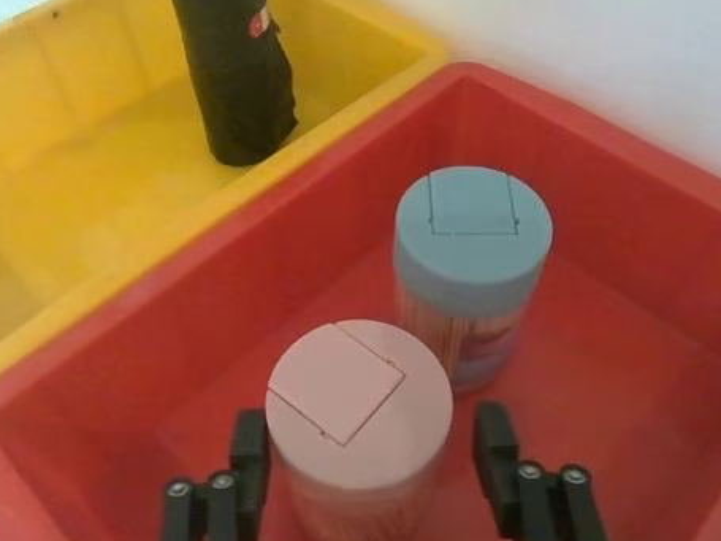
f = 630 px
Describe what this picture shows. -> A gripper is positioned around a pink-lidded container in a red bin, with a blue-lidded container beside it and a yellow bin holding a dark object next to the red one.
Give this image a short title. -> Gripper reaching into a bin
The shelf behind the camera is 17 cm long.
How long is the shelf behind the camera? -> The shelf behind the camera is 17 cm long.
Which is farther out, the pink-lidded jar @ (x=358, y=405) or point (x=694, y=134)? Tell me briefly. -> Point (x=694, y=134) is further away.
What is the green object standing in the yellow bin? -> It's black, not green.
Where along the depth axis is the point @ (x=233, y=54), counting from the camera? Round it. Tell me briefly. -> 28 centimetres or so.
